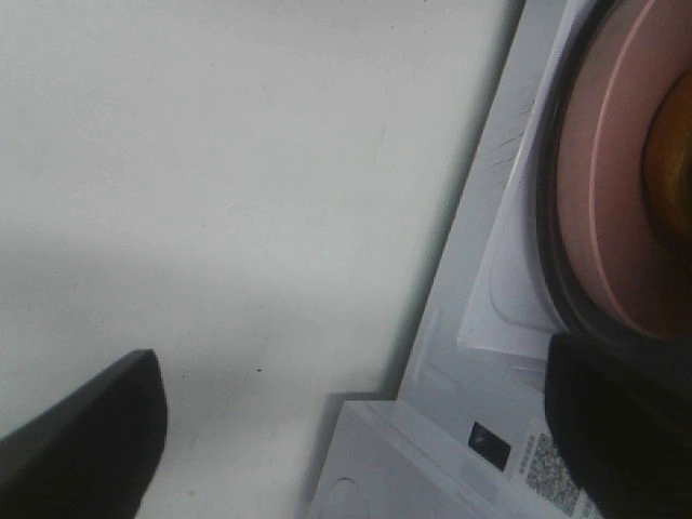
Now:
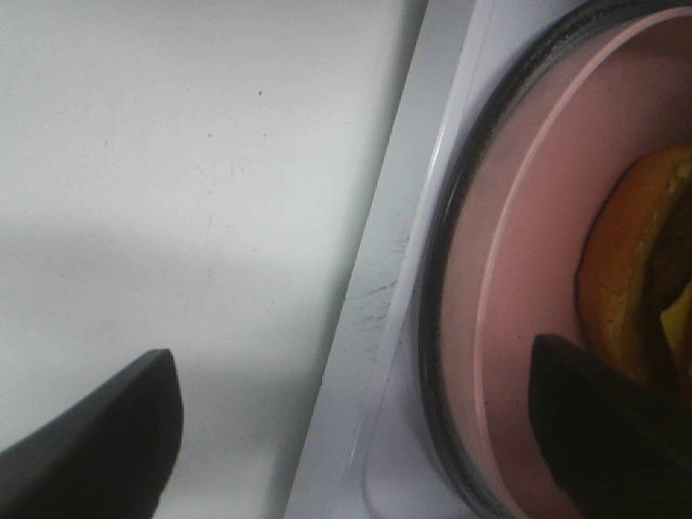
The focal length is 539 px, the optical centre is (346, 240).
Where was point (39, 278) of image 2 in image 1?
[302, 105]
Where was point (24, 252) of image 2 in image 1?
[296, 85]
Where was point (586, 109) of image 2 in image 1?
[666, 17]
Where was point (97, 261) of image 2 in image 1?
[334, 99]
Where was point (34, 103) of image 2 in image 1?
out of view
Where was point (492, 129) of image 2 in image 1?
[607, 18]
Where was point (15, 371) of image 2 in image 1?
[284, 167]
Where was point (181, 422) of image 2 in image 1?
on the gripper
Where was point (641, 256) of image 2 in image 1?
out of view
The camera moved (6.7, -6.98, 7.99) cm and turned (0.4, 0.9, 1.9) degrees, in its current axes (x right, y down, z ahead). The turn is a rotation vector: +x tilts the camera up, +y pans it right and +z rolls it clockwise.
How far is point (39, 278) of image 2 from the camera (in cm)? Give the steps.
In image 1: (302, 105)
Lens distortion: small
With the camera's turn undone = (302, 105) rotated by (-0.4, -0.9, -1.9) degrees = (289, 110)
Disparity in x = 289 − 39 = 250 px
Pixels from centre = 289 − 346 = -57 px
Depth = (focal length × move right − pixels from centre × move ahead) ÷ disparity = (539 × 6.7 − (-57) × 7.99) ÷ 250 = (3611.3 − (-455.43)) ÷ 250 = 4066.73 ÷ 250 = 16.3 cm
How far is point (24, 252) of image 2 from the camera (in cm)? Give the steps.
In image 1: (296, 85)
Lens distortion: small
With the camera's turn undone = (296, 85) rotated by (-0.4, -0.9, -1.9) degrees = (283, 91)
Disparity in x = 283 − 24 = 259 px
Pixels from centre = 283 − 346 = -63 px
Depth = (focal length × move right − pixels from centre × move ahead) ÷ disparity = (539 × 6.7 − (-63) × 7.99) ÷ 259 = (3611.3 − (-503.37)) ÷ 259 = 4114.67 ÷ 259 = 15.9 cm
